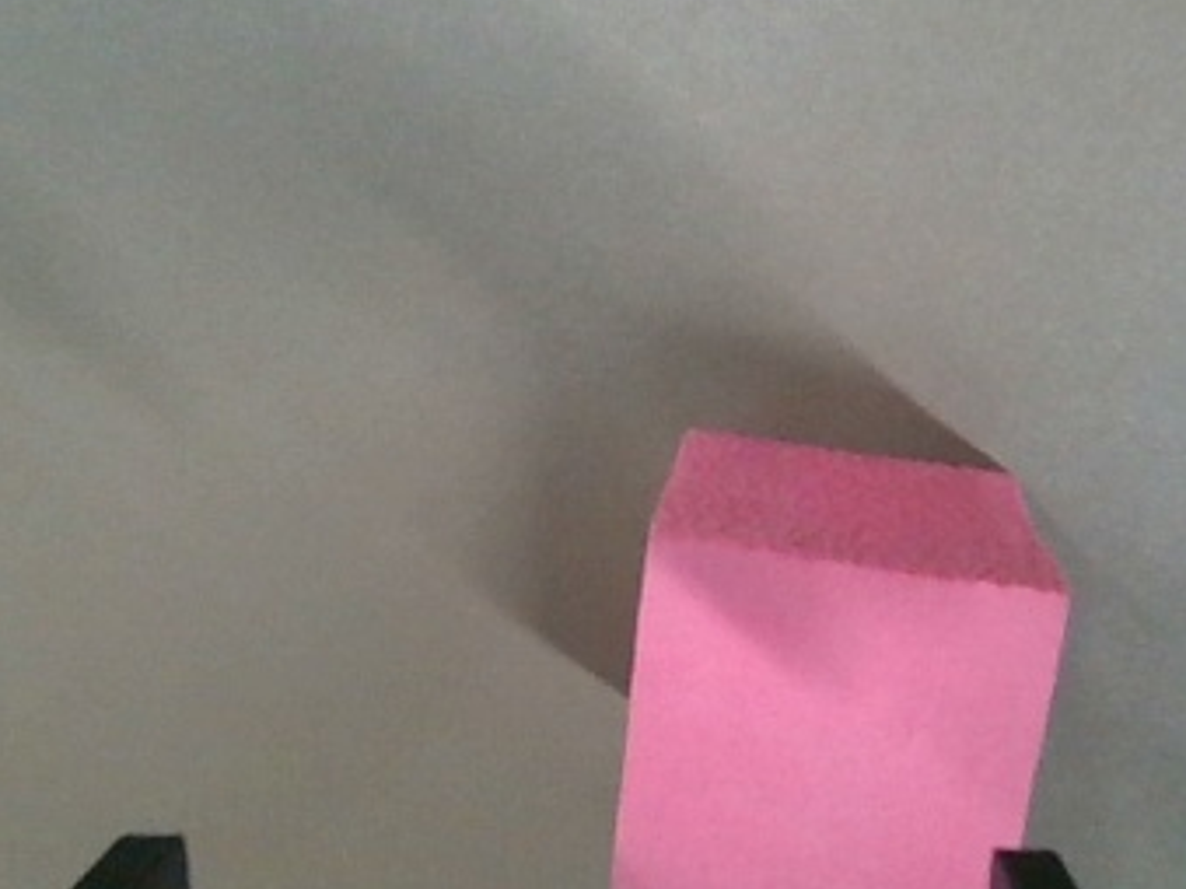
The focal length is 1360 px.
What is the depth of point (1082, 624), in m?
0.251
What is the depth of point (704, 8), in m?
0.233
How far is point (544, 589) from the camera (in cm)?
26.1
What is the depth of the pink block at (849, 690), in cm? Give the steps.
True size: about 5.9 cm
Edges: (634, 655), (1045, 723)
Apparent size = sqrt((1045 - 634)^2 + (723 - 655)^2) = 417 px
Depth = focal length * true size / apparent size = 1360 * 5.9 / 417 = 19.2 cm
